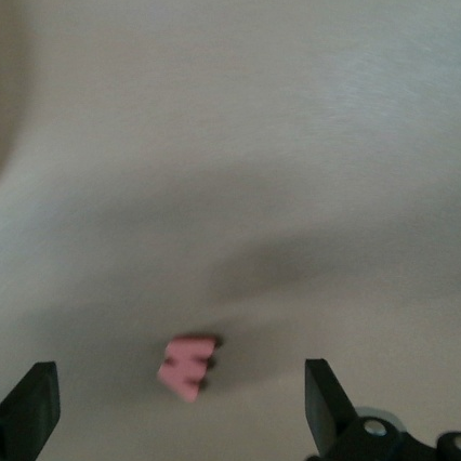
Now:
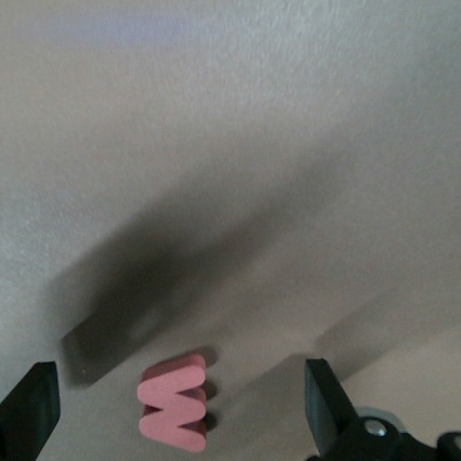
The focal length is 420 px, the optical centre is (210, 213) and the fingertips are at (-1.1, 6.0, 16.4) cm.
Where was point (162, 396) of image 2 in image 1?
[180, 358]
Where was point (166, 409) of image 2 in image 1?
[179, 366]
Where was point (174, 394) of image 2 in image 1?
[189, 359]
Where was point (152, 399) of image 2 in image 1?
[172, 358]
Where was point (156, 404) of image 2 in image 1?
[174, 362]
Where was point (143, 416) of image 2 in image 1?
[162, 367]
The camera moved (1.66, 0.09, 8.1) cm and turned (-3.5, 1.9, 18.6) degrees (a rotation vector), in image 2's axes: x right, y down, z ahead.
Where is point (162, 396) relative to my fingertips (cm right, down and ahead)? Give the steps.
Same point in image 1: (180, 358)
Lens distortion: small
Without the rotation = (180, 358) rotated by (3.5, -1.9, -18.6) degrees = (210, 335)
Disparity in y = 335 - 396 = -61 px
Pixels from centre = 335 - 213 = 122 px
Depth = (focal length * move down - pixels from centre * move ahead) / disparity = (420 * 0.09 - 122 * 8.1) / (-61) = (37.8 - 988.2) / (-61) = -950.4 / (-61) = 15.6 cm
Right of the camera = (x - centre x) * depth / focal length = (162 - 210) * 15.6 / 420 = -1.8 cm
Down from the camera = (y - centre y) * depth / focal length = (396 - 213) * 15.6 / 420 = 6.8 cm
From the fingertips = (right, down, depth) - fingertips = (-1.8, 6.8, 15.6) - (-1.1, 6.0, 16.4) = (-0.7, 0.8, -0.8) cm
Between the fingers? yes
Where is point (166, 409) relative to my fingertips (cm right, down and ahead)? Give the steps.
Same point in image 1: (179, 366)
Lens distortion: small
Without the rotation = (179, 366) rotated by (3.5, -1.9, -18.6) degrees = (211, 342)
Disparity in y = 342 - 409 = -67 px
Pixels from centre = 342 - 213 = 129 px
Depth = (focal length * move down - pixels from centre * move ahead) / disparity = (420 * 0.09 - 129 * 8.1) / (-67) = (37.8 - 1044.9) / (-67) = -1007.1 / (-67) = 15.0 cm
Right of the camera = (x - centre x) * depth / focal length = (166 - 210) * 15.0 / 420 = -1.6 cm
Down from the camera = (y - centre y) * depth / focal length = (409 - 213) * 15.0 / 420 = 7.0 cm
From the fingertips = (right, down, depth) - fingertips = (-1.6, 7.0, 15.0) - (-1.1, 6.0, 16.4) = (-0.5, 1.0, -1.4) cm
Between the fingers? yes
